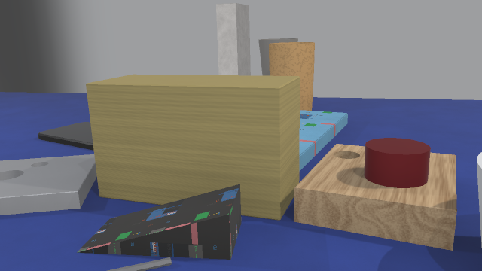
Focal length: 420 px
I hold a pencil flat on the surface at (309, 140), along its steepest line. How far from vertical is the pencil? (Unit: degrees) 89 deg
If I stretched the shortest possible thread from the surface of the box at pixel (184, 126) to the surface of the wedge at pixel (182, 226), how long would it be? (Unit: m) 0.011 m
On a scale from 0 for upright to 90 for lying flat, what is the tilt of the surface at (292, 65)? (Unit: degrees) 1 deg
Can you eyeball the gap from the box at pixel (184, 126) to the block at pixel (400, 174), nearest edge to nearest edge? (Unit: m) 0.010 m
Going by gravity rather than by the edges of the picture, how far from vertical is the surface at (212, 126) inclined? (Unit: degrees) 0 deg
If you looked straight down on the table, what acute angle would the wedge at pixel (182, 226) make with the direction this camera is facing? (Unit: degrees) 82 deg
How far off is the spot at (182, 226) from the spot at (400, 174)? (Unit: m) 0.144 m
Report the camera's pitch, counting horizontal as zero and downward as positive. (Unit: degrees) 14 deg
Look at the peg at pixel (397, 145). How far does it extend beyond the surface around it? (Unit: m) 0.023 m
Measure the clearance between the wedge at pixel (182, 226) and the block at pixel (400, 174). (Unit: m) 0.037 m
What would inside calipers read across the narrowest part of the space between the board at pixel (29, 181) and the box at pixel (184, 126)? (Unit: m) 0.011 m
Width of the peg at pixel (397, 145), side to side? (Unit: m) 0.042 m
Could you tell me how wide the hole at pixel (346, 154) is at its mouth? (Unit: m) 0.022 m
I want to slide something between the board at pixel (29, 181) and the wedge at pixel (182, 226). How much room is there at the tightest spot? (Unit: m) 0.035 m
